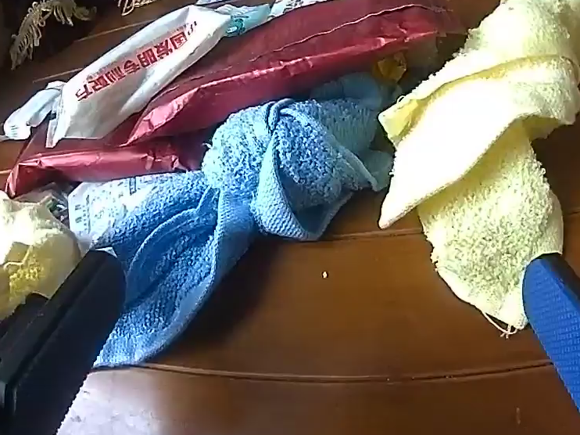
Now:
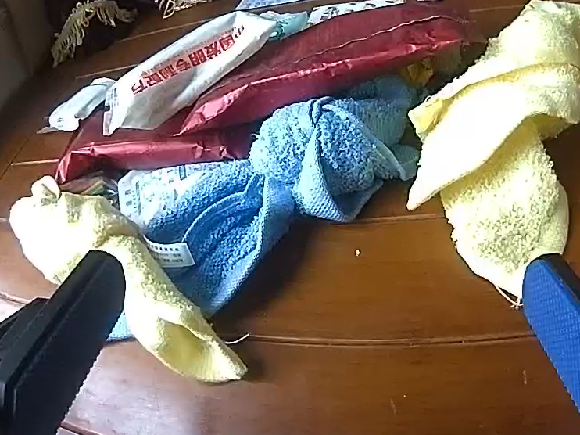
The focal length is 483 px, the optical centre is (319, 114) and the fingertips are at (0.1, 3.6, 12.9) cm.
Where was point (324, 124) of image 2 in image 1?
[281, 131]
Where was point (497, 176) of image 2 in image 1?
[482, 187]
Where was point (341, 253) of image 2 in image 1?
[306, 277]
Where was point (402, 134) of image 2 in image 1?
[372, 139]
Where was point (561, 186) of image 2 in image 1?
[554, 196]
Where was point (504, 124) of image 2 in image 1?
[490, 127]
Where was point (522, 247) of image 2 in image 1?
[512, 267]
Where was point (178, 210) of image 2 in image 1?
[127, 228]
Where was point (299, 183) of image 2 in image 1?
[257, 198]
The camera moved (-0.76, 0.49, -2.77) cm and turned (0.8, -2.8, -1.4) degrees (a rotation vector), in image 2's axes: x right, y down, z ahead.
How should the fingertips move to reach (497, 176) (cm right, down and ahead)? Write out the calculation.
Same point in image 1: (482, 187)
Lens distortion: small
Corrected for the turn = (482, 187) rotated by (-0.8, 2.8, 1.4) degrees = (507, 200)
Shift in y = 200 − 176 = 24 px
Pixels from centre = 200 − 114 = 86 px
Depth = (focal length × move down − pixels from centre × move ahead) / shift = (483 × 0.49 − 86 × (-2.77)) / 24 = (236.67 − (-238.22)) / 24 = 474.89 / 24 = 19.8 cm
Right of the camera ≈ 7.7 cm
Down from the camera ≈ 2.7 cm
From the fingertips = (right, down, depth) − fingertips = (7.7, 2.7, 19.8) − (0.1, 3.6, 12.9) = (7.6, -0.9, 6.9) cm
Is that point where the fingertips would close? no
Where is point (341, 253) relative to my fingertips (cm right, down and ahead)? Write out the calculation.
Same point in image 1: (306, 277)
Lens distortion: small
Corrected for the turn = (306, 277) rotated by (-0.8, 2.8, 1.4) degrees = (326, 284)
Shift in y = 284 − 253 = 31 px
Pixels from centre = 284 − 114 = 170 px
Depth = (focal length × move down − pixels from centre × move ahead) / shift = (483 × 0.49 − 170 × (-2.77)) / 31 = (236.67 − (-470.9)) / 31 = 707.57 / 31 = 22.8 cm
Right of the camera ≈ 1.1 cm
Down from the camera ≈ 6.8 cm
From the fingertips = (right, down, depth) − fingertips = (1.1, 6.8, 22.8) − (0.1, 3.6, 12.9) = (1.0, 3.2, 9.9) cm
Is that point where the fingertips would close? no
